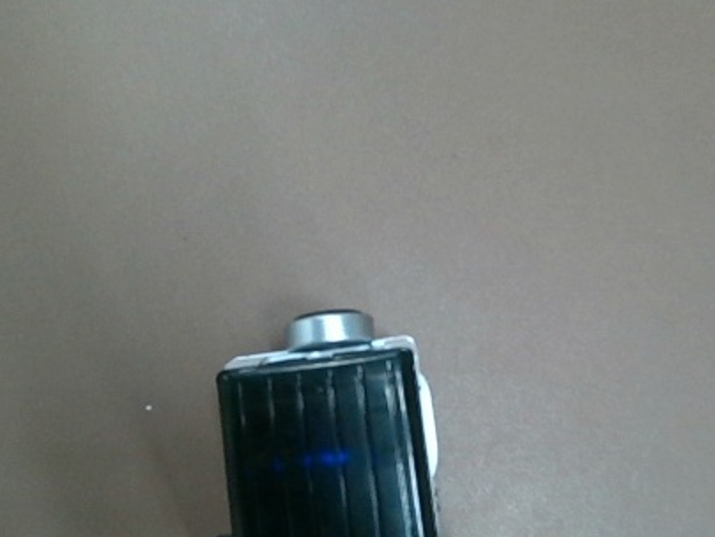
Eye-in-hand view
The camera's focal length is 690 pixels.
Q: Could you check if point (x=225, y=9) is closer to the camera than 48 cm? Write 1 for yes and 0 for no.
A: 1
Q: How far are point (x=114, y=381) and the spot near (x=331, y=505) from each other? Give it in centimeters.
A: 8.0 cm
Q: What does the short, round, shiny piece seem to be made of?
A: Metal, or metal-look plastic
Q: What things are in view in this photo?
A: A dark ribbed device with a round cap, on a plain brownish-grey surface
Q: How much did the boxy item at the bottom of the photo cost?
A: The photo can't show what it cost, so I can't tell.
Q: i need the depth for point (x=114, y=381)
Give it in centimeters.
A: 18.9 cm
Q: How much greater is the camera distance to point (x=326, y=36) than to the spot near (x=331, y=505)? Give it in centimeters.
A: 7.4 cm
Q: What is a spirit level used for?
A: It is used to check whether a surface is perfectly horizontal or vertical.
